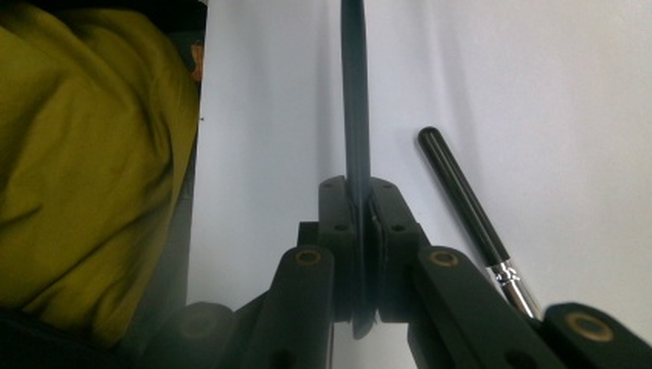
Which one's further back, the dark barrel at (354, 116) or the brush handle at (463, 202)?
brush handle
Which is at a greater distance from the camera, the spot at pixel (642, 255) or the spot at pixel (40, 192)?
spot at pixel (40, 192)
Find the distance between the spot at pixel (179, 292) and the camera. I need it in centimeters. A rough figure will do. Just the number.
26
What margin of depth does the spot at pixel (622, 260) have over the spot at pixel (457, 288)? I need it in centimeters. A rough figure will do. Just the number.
9
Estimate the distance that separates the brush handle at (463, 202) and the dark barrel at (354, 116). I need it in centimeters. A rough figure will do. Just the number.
9
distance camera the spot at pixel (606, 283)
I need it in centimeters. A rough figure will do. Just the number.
15
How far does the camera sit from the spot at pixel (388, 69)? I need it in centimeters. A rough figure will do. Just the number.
19
